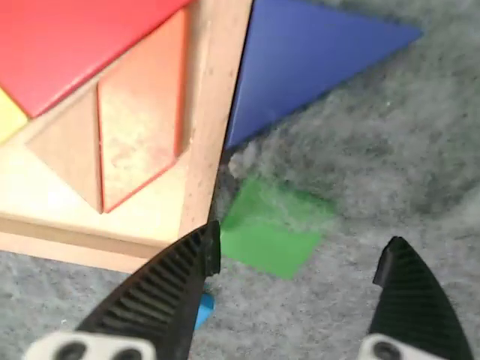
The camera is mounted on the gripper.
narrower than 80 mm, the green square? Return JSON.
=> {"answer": true}
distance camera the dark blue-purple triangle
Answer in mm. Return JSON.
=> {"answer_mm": 101}
